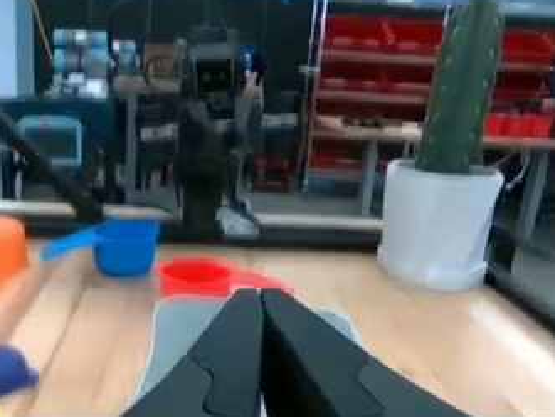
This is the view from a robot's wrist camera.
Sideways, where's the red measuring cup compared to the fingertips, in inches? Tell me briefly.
For the red measuring cup: 0.3 in left.
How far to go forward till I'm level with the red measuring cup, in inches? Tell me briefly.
Something like 15.8 in.
